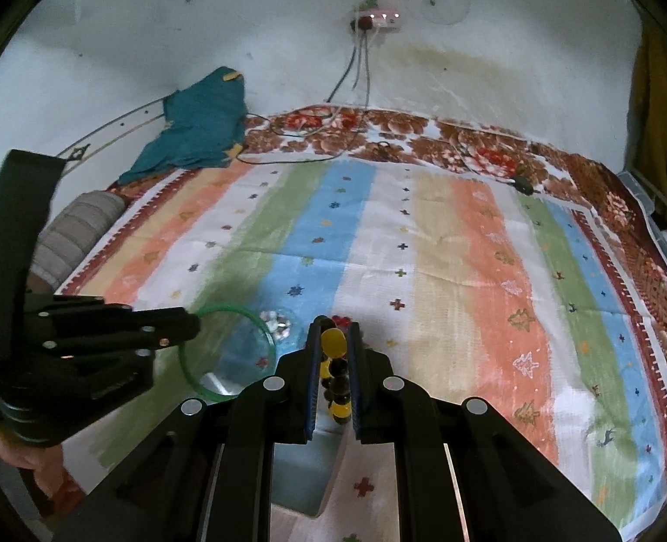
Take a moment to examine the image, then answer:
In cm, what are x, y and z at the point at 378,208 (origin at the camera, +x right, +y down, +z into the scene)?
(8.8, -12.2, 51.1)

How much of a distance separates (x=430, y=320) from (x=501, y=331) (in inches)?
4.17

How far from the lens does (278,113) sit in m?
0.91

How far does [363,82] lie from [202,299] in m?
0.89

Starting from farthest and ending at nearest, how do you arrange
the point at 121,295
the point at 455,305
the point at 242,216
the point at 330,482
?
the point at 242,216 → the point at 121,295 → the point at 455,305 → the point at 330,482

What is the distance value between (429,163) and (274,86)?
69.2 centimetres

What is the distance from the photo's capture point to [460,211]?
506 mm

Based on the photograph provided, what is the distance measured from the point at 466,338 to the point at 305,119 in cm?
90.7

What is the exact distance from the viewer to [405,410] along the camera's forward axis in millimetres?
63

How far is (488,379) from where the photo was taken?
0.854 feet

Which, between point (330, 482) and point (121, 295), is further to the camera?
point (121, 295)

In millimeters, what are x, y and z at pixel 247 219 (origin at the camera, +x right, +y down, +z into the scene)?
(-170, -101, 503)

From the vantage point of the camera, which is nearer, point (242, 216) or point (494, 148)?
point (242, 216)

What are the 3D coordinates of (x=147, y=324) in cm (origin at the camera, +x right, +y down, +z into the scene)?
(-11.1, 3.2, 12.9)

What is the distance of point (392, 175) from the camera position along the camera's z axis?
622 mm

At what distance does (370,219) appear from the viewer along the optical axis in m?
0.48

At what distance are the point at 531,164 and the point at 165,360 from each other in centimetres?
102.7

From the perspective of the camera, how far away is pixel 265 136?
2.714ft

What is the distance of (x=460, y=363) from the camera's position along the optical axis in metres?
0.28

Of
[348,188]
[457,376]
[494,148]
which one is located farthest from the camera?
[494,148]

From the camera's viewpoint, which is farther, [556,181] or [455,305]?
[556,181]

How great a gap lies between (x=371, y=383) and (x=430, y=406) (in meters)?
0.02

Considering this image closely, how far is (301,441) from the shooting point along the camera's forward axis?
6.2 cm
